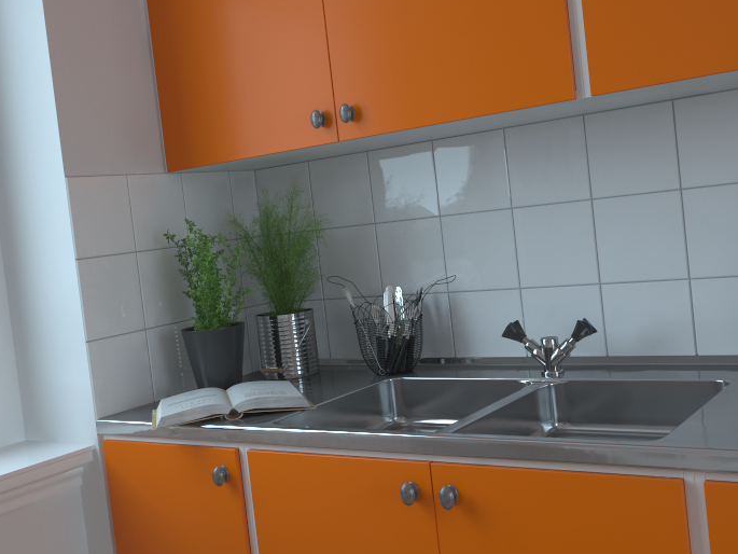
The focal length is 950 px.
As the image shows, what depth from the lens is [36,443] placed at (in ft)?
7.22

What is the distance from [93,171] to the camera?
2.15m

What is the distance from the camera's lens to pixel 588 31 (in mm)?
1740

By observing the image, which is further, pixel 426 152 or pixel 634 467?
pixel 426 152

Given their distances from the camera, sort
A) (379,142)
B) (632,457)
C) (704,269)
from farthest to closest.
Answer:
(379,142)
(704,269)
(632,457)

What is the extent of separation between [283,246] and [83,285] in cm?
51

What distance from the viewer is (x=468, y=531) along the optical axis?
162 centimetres

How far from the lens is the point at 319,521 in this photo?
1.79 m

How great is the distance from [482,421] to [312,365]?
722 mm

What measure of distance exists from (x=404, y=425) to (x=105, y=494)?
706mm

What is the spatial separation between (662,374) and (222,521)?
3.06 ft

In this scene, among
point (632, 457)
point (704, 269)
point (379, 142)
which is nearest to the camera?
point (632, 457)

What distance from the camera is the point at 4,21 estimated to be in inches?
83.8

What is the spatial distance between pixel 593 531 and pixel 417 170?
110 cm

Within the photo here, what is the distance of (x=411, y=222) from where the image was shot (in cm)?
239

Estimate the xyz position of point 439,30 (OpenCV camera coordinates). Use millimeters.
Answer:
(136, -483, 1895)

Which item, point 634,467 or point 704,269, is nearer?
point 634,467

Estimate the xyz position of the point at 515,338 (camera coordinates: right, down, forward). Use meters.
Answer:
(0.32, 0.14, 2.14)

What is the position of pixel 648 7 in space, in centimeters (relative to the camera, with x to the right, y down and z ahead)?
(47, -46, 168)

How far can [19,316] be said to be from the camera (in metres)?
2.22

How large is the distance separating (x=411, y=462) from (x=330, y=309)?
93 cm

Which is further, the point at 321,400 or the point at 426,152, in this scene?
the point at 426,152

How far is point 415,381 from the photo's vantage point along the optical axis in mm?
2235
